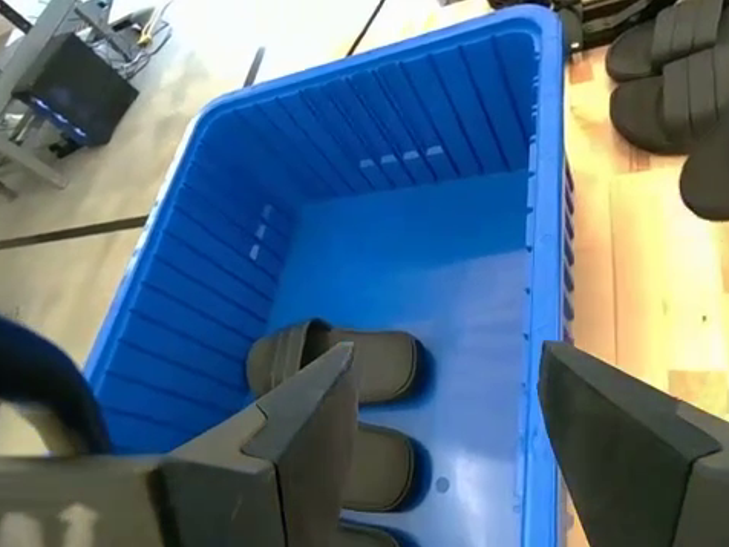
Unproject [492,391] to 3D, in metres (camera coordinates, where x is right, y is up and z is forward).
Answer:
(0.129, -0.118, 0.488)

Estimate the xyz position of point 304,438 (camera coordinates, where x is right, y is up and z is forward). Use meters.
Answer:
(-0.008, -0.022, 0.066)

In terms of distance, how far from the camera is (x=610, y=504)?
0.07 meters

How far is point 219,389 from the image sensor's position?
60.7cm

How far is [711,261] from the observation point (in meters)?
0.44

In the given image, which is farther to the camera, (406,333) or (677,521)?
(406,333)

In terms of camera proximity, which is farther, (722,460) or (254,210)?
(254,210)

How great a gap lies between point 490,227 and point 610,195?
0.14 m

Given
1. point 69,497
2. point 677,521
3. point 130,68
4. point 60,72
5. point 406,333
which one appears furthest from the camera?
point 130,68

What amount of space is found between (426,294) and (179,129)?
8.766 ft

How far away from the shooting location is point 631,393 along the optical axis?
7.4 cm

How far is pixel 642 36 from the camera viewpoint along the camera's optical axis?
0.57m

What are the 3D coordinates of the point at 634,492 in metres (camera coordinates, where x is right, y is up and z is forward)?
(0.039, -0.031, 0.067)

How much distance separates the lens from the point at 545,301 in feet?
0.97

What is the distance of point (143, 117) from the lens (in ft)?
10.36

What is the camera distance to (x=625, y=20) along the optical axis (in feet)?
1.96

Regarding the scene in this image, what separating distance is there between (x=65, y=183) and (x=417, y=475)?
11.202 feet

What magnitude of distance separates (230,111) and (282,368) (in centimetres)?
31.3

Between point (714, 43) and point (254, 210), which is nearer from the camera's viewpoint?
point (714, 43)

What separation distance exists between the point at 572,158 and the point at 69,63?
3307 millimetres

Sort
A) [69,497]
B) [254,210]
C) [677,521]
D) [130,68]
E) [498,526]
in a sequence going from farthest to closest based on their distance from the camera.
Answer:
[130,68]
[254,210]
[498,526]
[677,521]
[69,497]

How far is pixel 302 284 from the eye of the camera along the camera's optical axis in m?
0.69

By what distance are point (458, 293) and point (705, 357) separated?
249 mm
